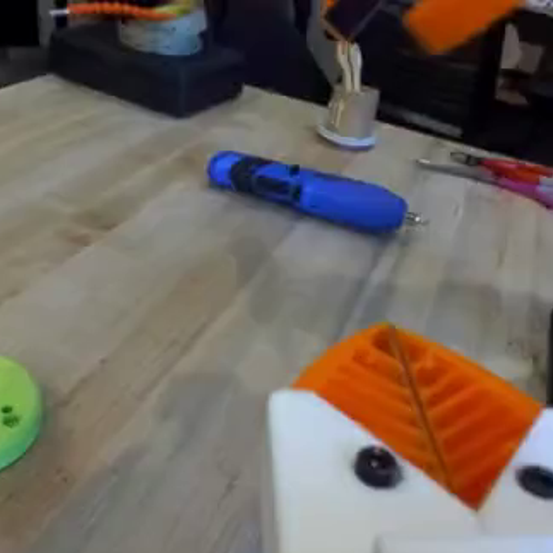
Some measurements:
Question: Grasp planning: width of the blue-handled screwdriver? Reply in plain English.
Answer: The span of the blue-handled screwdriver from edge to edge is 4.4 centimeters.

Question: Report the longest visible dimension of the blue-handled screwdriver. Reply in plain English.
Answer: The estimate for the length of the blue-handled screwdriver is 20.9 centimeters.

